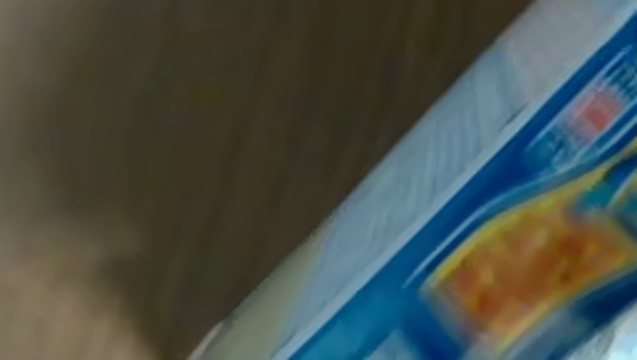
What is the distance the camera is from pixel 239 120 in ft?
0.628

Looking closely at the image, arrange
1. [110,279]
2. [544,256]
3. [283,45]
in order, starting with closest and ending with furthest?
[544,256] < [283,45] < [110,279]

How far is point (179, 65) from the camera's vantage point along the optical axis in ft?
0.625

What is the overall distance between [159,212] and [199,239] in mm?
12

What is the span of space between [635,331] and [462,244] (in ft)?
0.409

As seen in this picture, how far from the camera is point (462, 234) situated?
8.2 centimetres

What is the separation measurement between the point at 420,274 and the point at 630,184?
2.3cm

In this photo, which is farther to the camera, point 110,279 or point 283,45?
point 110,279

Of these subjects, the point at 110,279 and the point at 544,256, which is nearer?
the point at 544,256

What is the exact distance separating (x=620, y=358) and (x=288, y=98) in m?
0.101

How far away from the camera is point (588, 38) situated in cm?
8.3

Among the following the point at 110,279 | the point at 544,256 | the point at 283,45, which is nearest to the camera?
the point at 544,256

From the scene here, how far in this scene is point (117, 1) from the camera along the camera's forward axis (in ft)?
0.621

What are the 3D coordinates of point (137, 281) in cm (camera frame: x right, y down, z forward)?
(-4.7, 2.6, 20.9)

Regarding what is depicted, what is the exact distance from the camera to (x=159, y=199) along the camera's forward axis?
0.660 ft

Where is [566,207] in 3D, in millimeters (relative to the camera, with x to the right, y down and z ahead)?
(24, 3, 78)

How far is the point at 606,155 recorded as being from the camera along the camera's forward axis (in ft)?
0.249

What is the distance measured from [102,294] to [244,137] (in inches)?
2.32

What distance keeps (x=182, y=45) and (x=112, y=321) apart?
0.076 m

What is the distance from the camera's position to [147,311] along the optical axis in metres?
0.211

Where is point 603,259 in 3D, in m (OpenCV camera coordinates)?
(0.028, 0.008, 0.078)

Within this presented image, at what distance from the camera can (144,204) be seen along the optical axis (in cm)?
20.2
